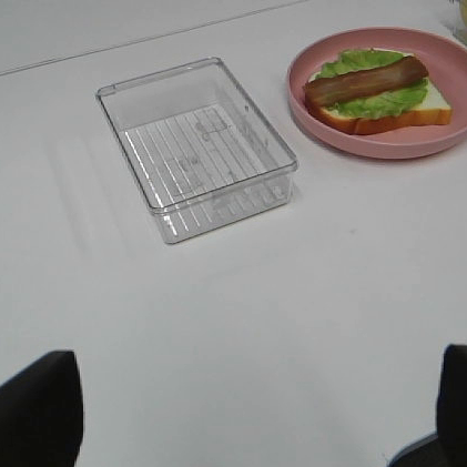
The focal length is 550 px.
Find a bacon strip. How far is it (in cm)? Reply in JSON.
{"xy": [323, 91], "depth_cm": 56.1}
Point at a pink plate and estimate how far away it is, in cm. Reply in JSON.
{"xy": [458, 74], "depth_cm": 59.5}
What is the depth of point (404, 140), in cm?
54.6
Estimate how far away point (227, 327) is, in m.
0.417
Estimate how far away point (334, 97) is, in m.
0.556
